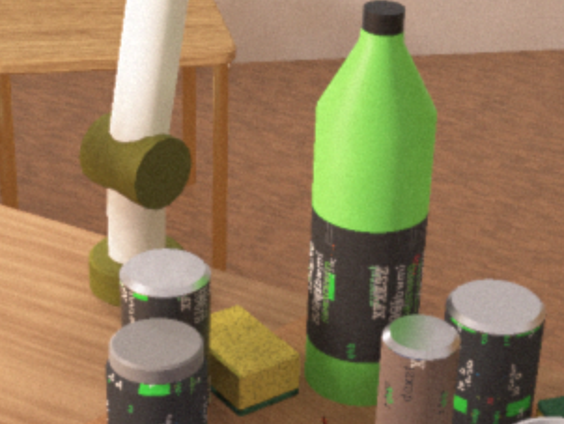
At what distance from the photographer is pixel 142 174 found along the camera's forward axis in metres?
1.176

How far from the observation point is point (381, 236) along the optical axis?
1.050 meters

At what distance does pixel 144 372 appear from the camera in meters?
0.976

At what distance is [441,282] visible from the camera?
9.113 ft

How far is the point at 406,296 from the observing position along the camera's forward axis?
1.086 meters

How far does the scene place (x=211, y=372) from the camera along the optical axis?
1.121 metres

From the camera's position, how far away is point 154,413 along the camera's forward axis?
0.988 meters

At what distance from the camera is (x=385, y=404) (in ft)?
3.215
